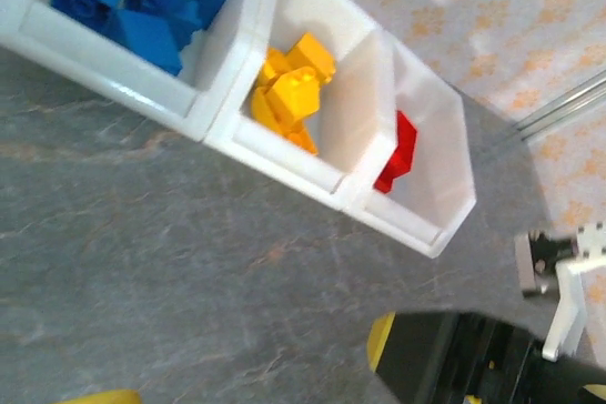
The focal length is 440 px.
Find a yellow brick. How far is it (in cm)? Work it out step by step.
Position in the image: (294, 92)
Opposite edges: (271, 109), (317, 82)
Size in the image = sqrt((317 - 271)**2 + (109 - 82)**2) = 53 px
Physical size ~ 4.2 cm
Distance from the camera = focal length * physical size / size in the image = 440 * 4.2 / 53 = 34.9 cm
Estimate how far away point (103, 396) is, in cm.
8.6
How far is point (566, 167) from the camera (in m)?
0.80
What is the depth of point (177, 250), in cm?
27.8
